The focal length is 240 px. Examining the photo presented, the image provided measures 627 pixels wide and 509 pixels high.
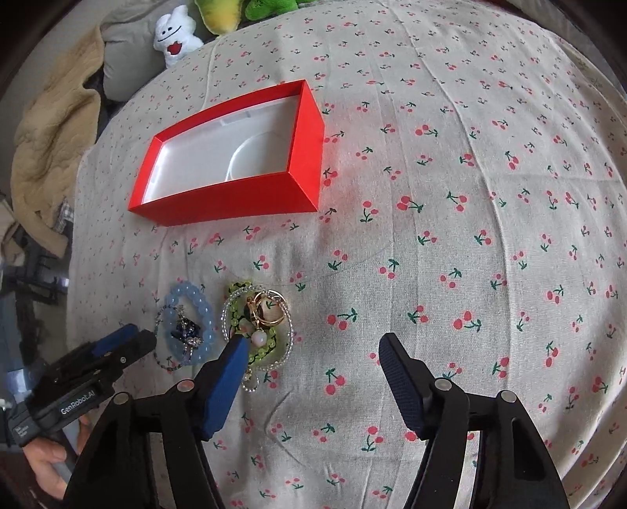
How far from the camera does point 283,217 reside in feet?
0.592

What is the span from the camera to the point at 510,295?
0.381 feet

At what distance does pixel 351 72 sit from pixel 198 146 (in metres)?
0.181

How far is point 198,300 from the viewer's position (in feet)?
0.616

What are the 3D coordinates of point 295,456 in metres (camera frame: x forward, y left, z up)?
(0.126, 0.013, -0.120)

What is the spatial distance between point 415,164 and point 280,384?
186mm

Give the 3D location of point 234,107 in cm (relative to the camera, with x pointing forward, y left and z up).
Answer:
(16.3, 6.9, 14.5)

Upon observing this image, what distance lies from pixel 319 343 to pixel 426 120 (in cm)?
19.6

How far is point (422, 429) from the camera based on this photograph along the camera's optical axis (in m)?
0.060

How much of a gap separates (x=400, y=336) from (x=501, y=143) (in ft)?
0.590

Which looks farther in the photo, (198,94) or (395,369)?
(198,94)

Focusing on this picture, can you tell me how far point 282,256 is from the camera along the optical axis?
170 mm

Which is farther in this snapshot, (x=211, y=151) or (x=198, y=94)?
(x=198, y=94)

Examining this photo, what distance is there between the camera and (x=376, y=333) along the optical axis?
14.0 cm

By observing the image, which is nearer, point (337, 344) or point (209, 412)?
point (209, 412)

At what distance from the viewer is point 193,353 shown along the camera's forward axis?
0.587 ft

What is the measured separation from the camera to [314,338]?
0.152m
